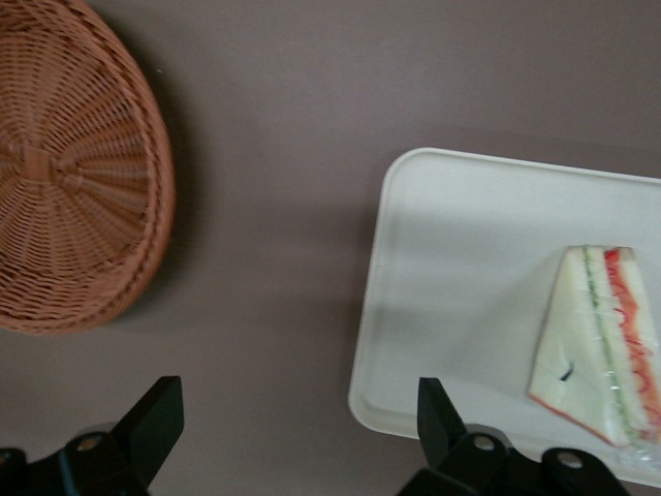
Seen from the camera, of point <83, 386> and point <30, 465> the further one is point <83, 386>.
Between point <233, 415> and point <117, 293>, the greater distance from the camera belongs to point <233, 415>.
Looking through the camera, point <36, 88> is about 33.7 cm away.
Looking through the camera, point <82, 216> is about 36.2 cm away.
